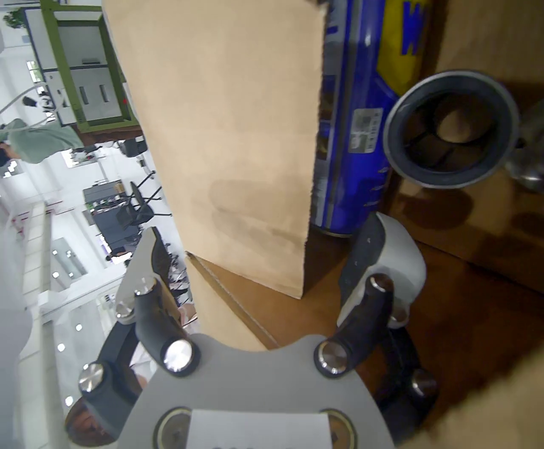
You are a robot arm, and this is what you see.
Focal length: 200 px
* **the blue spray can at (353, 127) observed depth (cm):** 11.8
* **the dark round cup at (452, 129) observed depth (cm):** 12.0
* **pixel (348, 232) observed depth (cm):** 15.8
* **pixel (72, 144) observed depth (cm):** 183.5
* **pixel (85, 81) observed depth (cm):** 117.5
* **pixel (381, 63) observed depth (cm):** 9.6
